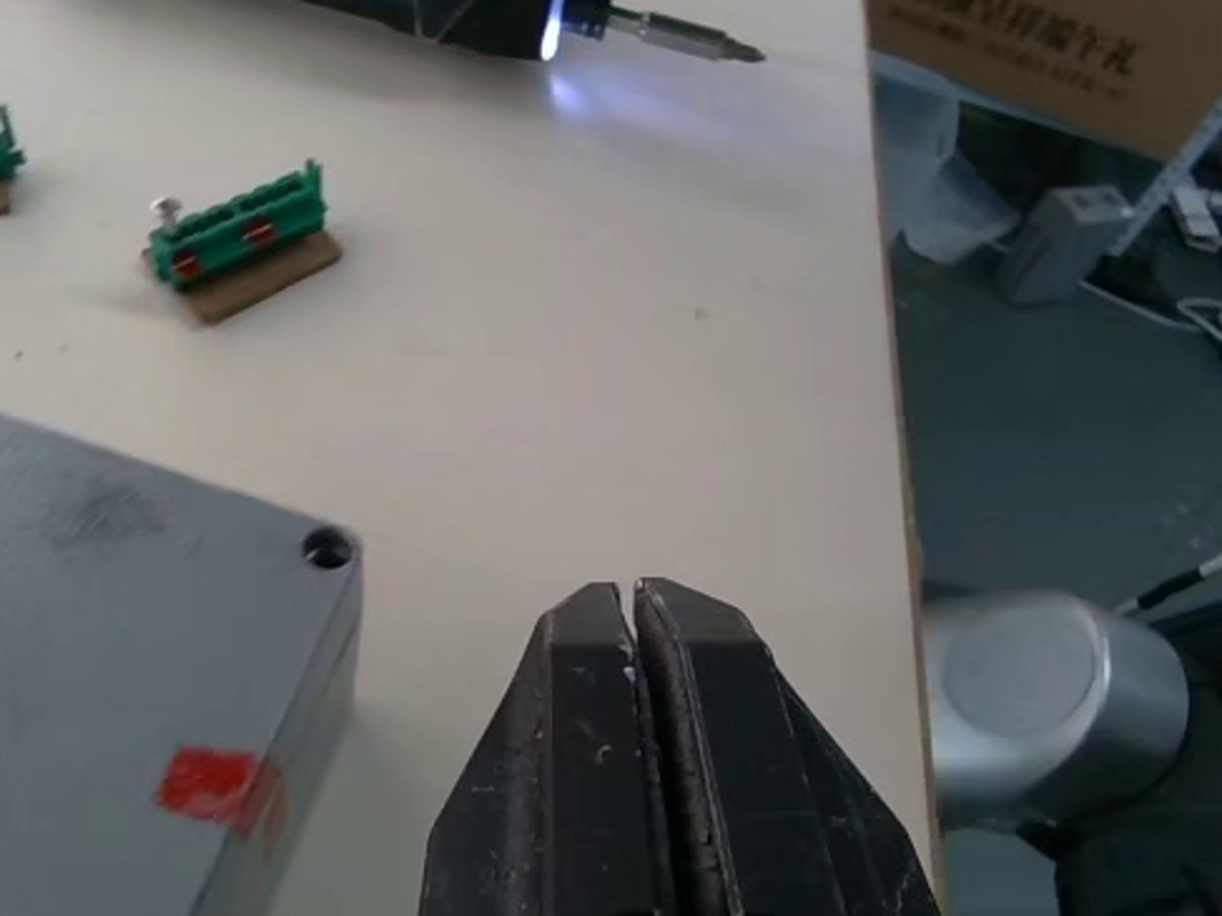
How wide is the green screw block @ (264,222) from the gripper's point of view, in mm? I'd estimate 14 millimeters.
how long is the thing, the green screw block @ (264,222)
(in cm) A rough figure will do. 5 centimeters or so.
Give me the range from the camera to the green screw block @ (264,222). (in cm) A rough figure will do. Depth: 24 centimeters.
